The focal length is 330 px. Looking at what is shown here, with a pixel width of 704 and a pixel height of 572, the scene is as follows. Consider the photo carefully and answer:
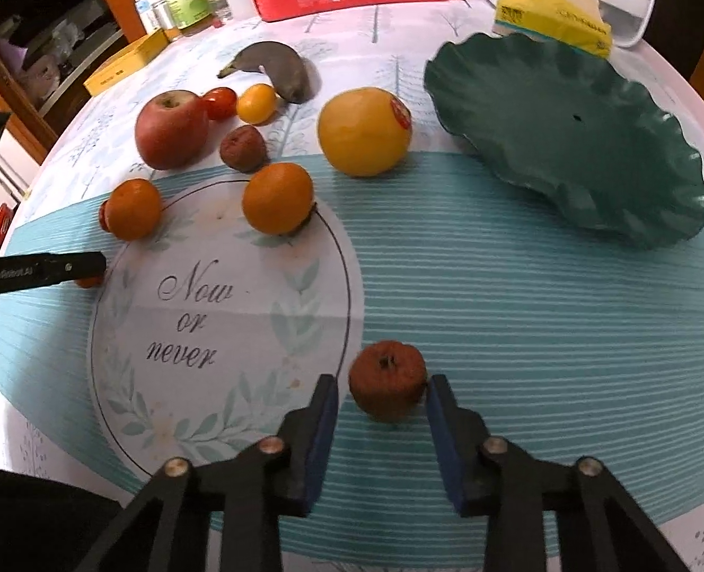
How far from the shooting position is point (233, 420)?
141 millimetres

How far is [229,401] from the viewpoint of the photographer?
14.5 cm

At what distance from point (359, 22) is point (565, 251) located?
0.36m

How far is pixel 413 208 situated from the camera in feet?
0.56

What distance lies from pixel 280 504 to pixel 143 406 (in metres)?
0.14

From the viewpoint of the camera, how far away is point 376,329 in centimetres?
14.8

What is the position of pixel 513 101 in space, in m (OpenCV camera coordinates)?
(0.118, -0.142, 0.193)

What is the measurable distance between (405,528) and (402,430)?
46mm

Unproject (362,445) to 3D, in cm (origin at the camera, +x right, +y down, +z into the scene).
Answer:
(0.4, 6.9, 12.8)

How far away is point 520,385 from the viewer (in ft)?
0.41

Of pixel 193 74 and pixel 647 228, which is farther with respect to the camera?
pixel 193 74

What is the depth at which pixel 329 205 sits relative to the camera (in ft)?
0.59

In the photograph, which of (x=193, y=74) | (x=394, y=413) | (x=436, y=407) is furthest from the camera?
(x=193, y=74)

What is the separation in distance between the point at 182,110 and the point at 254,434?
0.22 m

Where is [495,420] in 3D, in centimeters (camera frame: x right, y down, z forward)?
(6.2, 5.9, 12.2)

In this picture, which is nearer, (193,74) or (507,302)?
(507,302)

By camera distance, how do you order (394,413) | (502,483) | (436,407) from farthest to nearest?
(394,413), (436,407), (502,483)

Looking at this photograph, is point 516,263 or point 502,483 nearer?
point 502,483

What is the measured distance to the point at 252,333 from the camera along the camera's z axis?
15.7 centimetres

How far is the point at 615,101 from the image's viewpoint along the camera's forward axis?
18.4cm

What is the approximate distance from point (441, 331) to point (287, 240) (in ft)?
0.31

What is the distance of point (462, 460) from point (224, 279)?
0.498 ft

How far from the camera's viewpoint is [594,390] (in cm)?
11.7
